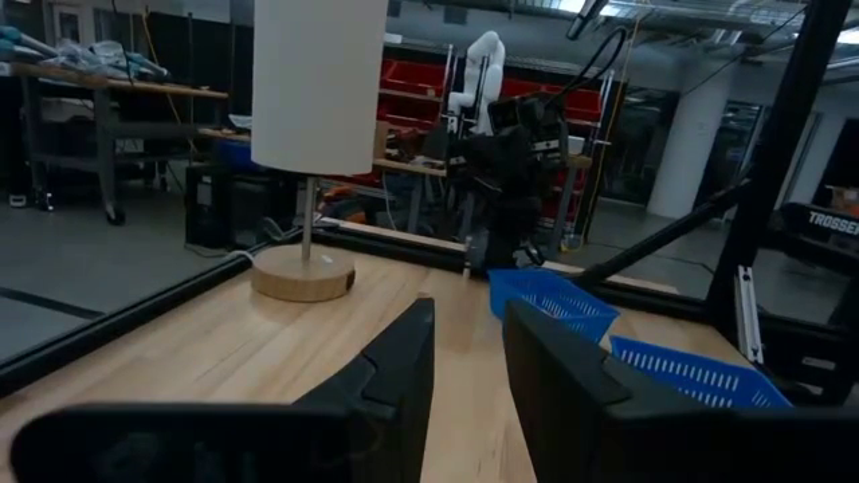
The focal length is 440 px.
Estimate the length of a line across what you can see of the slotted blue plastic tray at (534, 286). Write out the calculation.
True span ≈ 16.6 cm
Opposite edges: (490, 288), (615, 316)
Span in the image = √((615 - 490)² + (316 - 288)²) = 128 px
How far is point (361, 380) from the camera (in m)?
0.065
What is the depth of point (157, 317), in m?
0.471
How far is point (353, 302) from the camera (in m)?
0.584
